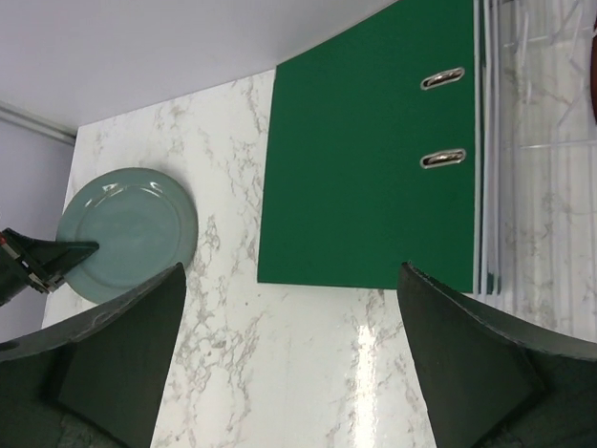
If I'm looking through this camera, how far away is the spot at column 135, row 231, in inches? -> 23.6
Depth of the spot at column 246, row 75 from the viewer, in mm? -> 581
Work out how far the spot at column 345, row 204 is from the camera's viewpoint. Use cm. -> 40.9
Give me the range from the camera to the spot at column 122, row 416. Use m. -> 0.095
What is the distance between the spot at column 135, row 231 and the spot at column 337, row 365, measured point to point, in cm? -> 38.4
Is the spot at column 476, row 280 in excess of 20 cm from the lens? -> yes
